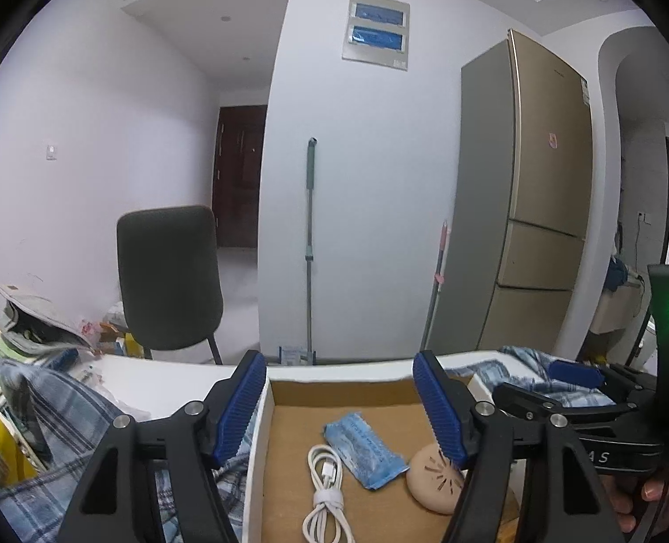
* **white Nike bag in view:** N
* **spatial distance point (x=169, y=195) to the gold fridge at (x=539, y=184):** 308 cm
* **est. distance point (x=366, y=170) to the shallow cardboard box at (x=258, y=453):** 123 cm
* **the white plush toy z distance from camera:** not visible
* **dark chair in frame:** Y
